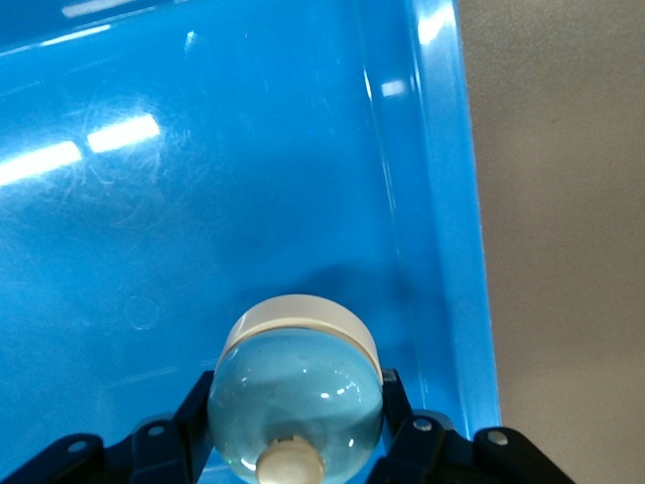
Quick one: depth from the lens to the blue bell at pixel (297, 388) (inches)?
4.4 inches
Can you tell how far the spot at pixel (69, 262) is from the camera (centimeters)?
16.1 centimeters
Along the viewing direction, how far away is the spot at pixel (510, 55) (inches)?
5.4 inches
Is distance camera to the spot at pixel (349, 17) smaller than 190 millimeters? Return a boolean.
true
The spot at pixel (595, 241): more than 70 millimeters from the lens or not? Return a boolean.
true
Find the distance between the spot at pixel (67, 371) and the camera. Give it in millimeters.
177 millimeters
